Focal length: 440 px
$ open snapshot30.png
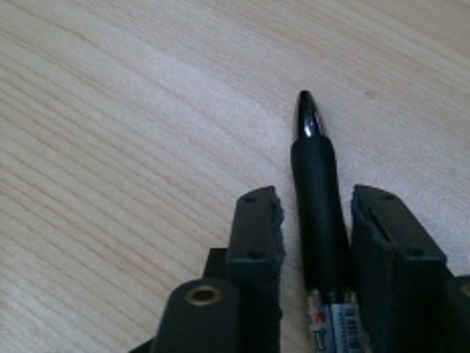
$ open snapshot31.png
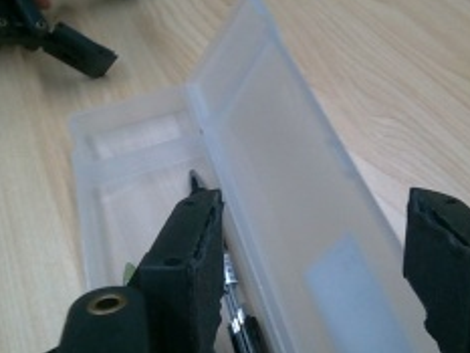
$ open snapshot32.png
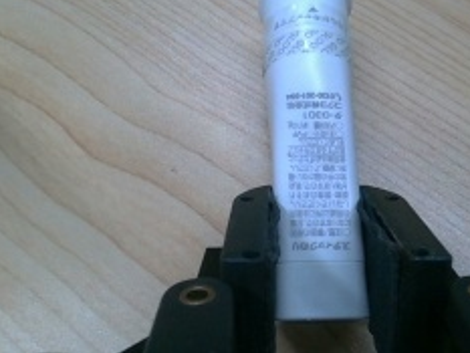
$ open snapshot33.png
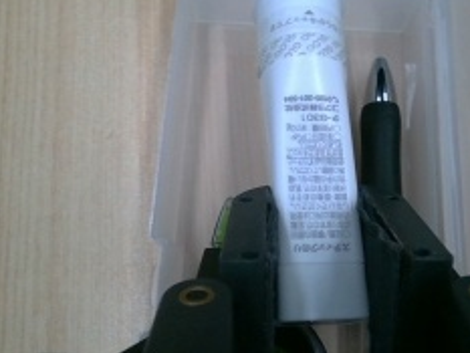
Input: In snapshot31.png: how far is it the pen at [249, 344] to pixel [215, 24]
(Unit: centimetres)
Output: 23.8
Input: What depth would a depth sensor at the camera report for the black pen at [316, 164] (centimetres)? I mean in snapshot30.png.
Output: 9.2
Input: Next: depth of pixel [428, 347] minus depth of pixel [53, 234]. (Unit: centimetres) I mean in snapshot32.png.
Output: -5.1
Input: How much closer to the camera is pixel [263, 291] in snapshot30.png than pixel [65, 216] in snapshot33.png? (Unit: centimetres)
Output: 6.1
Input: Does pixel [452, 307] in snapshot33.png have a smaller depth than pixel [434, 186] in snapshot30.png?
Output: yep
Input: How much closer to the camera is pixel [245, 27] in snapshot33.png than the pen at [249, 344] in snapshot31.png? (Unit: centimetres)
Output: 4.7
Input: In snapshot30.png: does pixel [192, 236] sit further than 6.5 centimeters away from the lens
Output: yep
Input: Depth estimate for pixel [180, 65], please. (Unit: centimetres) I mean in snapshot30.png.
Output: 13.8
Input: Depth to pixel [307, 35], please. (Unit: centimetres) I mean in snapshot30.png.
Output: 13.7
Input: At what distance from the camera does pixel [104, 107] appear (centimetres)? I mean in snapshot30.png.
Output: 13.5
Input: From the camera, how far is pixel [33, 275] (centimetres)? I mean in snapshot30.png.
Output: 11.8
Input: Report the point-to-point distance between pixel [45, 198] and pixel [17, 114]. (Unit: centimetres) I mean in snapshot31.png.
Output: 7.6
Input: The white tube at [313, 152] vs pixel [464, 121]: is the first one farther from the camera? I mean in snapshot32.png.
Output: nope
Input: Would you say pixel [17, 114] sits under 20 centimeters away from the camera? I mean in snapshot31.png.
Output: nope
